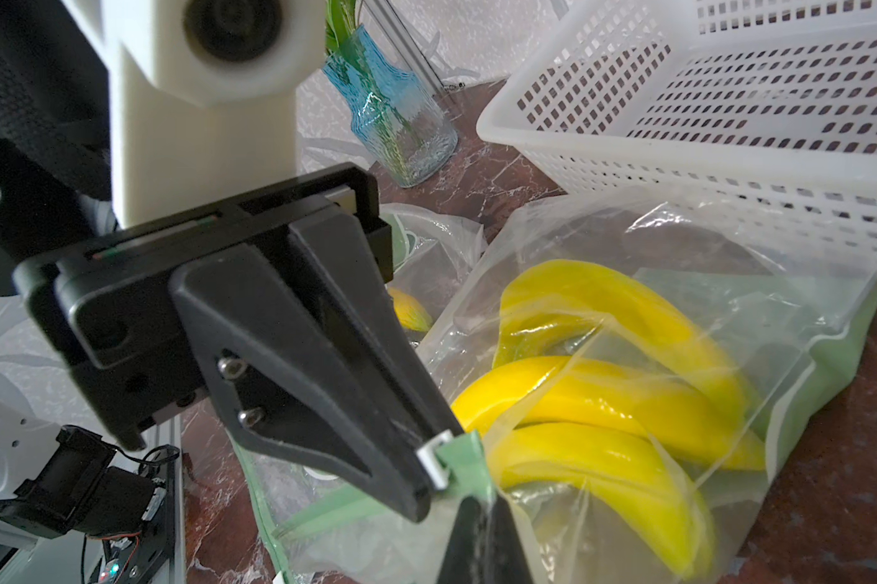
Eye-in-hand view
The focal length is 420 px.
If the bananas at x=595, y=403 is the target, which direction of camera turn would correct the aim, left or right? -> right
If the white zip slider at x=434, y=460 were knocked directly away from the bananas at x=595, y=403, would it slide toward the left or right edge of the picture? -> left
